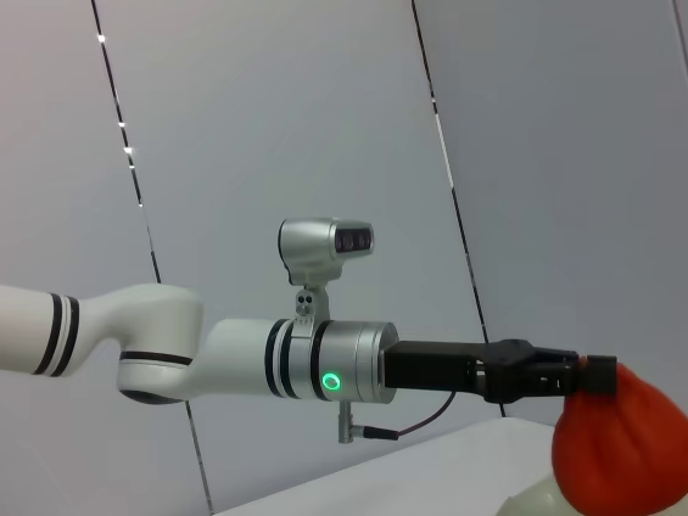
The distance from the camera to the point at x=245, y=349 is 55.2 centimetres.
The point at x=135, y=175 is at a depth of 90.7 centimetres.
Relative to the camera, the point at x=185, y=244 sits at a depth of 92.0 centimetres.
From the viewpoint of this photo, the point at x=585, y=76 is 75.2 centimetres away.
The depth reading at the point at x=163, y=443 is 90.1 centimetres.
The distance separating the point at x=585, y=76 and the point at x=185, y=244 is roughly 50.1 centimetres.
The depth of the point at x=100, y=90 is 89.9 centimetres.
